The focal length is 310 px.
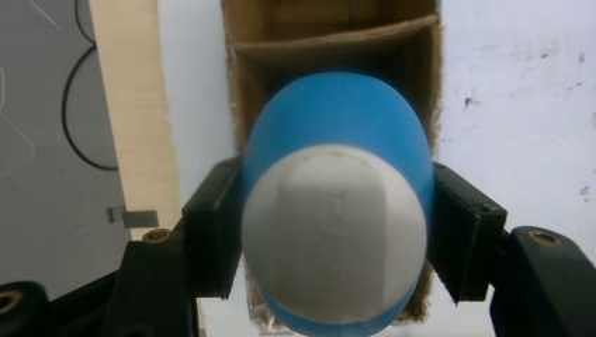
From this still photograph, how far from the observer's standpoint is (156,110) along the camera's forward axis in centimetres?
34.8

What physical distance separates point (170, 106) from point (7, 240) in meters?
1.408

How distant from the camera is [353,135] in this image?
2.91 inches

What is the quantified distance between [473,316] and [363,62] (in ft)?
0.994

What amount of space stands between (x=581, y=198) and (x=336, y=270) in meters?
0.350

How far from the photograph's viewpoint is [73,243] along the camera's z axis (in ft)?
3.904

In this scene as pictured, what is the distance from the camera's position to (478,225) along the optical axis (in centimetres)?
7.1

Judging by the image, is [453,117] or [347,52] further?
[453,117]

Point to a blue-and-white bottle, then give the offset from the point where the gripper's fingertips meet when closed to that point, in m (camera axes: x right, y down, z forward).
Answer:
(336, 211), offset (-0.001, 0.002, -0.046)

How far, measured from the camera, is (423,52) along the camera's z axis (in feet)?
0.475

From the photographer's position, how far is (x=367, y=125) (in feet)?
0.251

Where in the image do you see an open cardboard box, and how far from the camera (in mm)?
(331, 42), 142 mm

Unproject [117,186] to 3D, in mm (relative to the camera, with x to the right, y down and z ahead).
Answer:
(-664, 63, 1113)

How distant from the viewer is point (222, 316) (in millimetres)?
362

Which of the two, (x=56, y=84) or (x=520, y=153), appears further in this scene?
(x=56, y=84)

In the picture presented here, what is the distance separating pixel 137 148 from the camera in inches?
14.26

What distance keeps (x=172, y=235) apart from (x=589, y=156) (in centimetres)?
37.6

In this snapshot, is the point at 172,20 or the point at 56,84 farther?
the point at 56,84

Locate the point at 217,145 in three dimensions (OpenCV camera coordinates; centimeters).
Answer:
(-8.7, -2.5, 32.8)
